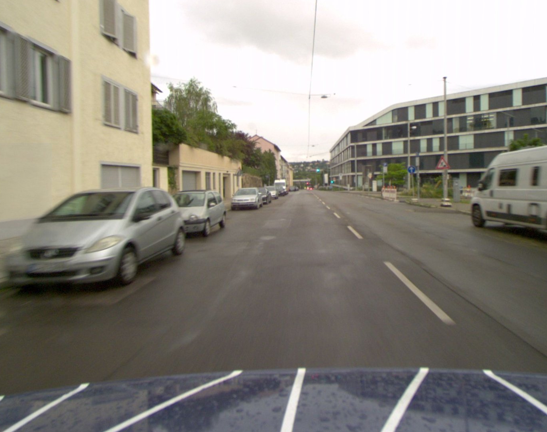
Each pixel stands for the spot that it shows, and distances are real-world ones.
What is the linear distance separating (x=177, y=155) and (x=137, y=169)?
5.52 metres

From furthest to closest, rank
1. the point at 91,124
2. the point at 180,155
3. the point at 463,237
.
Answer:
1. the point at 180,155
2. the point at 91,124
3. the point at 463,237

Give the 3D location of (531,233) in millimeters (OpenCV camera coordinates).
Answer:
(6868, 469, 9123)

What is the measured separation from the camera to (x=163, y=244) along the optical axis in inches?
299

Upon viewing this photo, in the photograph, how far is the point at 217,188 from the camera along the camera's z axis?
32397 millimetres

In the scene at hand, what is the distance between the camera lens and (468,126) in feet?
216

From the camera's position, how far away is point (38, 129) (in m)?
11.1

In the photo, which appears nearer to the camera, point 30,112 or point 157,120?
point 30,112

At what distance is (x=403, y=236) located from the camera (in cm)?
878

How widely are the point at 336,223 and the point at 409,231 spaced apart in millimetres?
2564

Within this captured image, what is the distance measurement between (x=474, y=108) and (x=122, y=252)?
7398cm

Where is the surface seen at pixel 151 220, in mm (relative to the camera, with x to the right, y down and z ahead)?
(-2335, 63, 7295)

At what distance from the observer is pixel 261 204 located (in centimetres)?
2535

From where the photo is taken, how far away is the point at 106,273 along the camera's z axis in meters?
5.55

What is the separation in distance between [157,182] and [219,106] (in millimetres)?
32111

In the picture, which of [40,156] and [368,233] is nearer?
[368,233]

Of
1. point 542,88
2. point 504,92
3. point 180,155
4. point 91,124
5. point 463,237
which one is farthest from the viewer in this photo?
point 504,92

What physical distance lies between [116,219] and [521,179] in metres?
9.83

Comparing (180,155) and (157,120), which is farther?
(180,155)

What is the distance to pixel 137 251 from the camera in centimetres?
642

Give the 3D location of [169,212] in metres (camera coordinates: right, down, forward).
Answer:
(-2.27, -0.10, 8.34)

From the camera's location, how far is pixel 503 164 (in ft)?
33.8

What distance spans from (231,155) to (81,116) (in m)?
24.4
